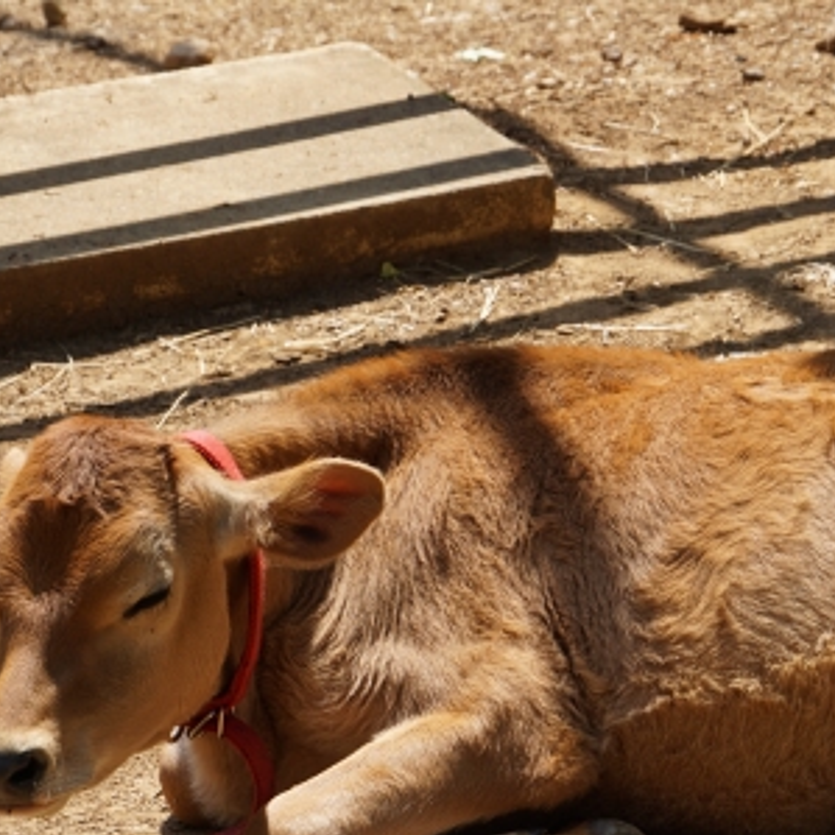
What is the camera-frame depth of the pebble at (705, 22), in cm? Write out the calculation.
Opposite edges: (678, 18), (740, 27)
Physical size across the view ≈ 31.7 cm
Apparent size = sqrt((740 - 678)^2 + (27 - 18)^2) = 63 px
Focal length ≈ 2520 px
Distance from the camera = focal length * physical size / apparent size = 2520 * 31.7 / 63 = 1268.0 cm
